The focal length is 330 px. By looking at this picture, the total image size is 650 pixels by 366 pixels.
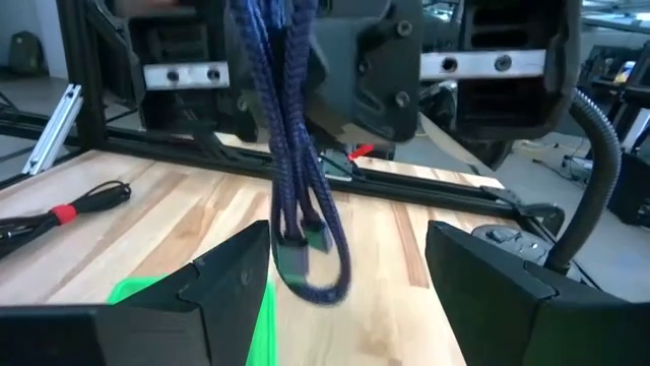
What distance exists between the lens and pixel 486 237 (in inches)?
16.62

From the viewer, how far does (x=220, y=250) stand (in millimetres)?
81

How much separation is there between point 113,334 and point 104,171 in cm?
55.3

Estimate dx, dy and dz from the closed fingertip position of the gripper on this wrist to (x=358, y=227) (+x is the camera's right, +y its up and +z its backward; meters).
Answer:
(0.037, -0.046, -0.346)

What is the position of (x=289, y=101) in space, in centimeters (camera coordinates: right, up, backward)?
(-0.8, 1.9, -8.0)

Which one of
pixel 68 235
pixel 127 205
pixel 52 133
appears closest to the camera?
pixel 68 235

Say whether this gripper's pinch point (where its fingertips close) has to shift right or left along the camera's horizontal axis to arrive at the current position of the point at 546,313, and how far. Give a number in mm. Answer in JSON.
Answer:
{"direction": "right", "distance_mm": 30}

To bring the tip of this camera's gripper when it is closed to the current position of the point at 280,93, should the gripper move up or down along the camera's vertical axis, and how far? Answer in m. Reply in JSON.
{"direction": "up", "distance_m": 0.040}

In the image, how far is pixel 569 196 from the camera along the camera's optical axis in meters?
2.890

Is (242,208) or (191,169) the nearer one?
(242,208)

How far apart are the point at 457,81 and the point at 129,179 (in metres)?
0.489

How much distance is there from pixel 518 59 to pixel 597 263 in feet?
8.233

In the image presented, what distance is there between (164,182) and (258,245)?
1.511ft

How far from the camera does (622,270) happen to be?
1.948m

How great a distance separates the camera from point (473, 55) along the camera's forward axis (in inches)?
5.10

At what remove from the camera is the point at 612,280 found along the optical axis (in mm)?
1850

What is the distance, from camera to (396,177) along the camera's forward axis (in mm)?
583

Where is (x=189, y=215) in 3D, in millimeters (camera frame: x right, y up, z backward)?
(-173, -44, -425)

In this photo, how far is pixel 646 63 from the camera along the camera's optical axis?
2.927 meters

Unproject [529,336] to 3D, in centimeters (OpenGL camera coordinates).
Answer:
(4.0, -3.0, -6.3)

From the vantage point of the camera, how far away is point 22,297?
0.278 m

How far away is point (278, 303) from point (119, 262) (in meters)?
0.168

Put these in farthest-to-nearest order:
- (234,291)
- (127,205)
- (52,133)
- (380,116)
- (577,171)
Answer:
(577,171), (52,133), (127,205), (380,116), (234,291)

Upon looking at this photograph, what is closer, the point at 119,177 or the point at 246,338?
the point at 246,338

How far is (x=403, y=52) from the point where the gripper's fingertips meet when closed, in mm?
68

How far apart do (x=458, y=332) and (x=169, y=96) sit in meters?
0.158
